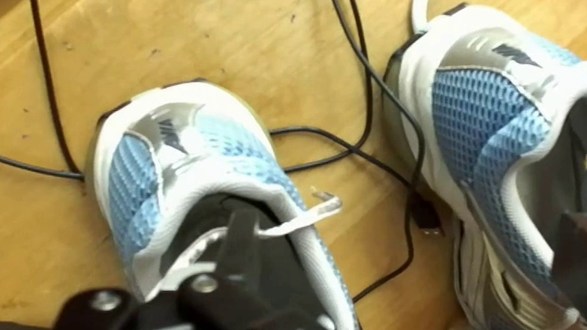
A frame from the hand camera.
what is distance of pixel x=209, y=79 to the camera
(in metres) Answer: 0.268
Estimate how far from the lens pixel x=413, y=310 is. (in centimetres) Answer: 35.2
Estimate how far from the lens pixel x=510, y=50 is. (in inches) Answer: 8.9
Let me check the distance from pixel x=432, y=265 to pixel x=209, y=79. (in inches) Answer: 7.2
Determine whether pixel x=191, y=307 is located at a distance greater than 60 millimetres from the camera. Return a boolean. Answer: true
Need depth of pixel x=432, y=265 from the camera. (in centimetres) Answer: 34.5
